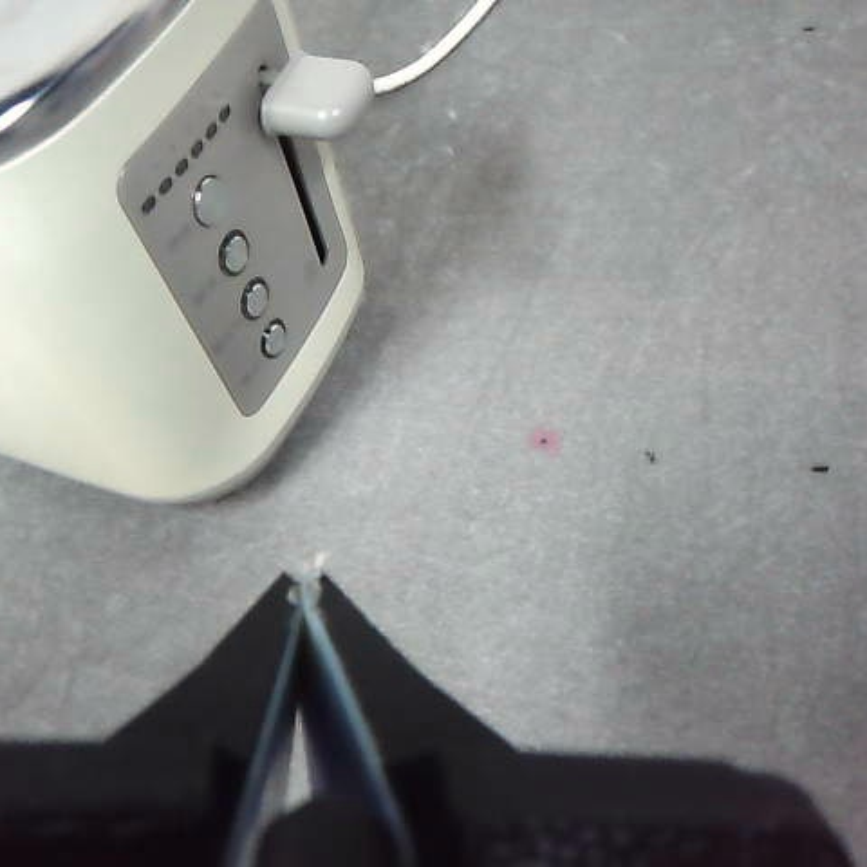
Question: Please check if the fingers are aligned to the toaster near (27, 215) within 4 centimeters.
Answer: No

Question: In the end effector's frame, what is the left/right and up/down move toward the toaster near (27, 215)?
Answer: Left 7.0 centimeters and up 4.9 centimeters

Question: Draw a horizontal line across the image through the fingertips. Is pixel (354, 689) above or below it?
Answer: Below

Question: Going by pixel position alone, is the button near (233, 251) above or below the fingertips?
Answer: Above

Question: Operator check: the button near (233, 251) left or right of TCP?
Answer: Left

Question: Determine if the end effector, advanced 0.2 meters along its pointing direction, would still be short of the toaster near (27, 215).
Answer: No

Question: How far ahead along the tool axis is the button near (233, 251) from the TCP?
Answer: 13.9 centimeters

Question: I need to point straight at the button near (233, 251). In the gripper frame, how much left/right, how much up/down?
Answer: Left 2.5 centimeters and up 3.3 centimeters

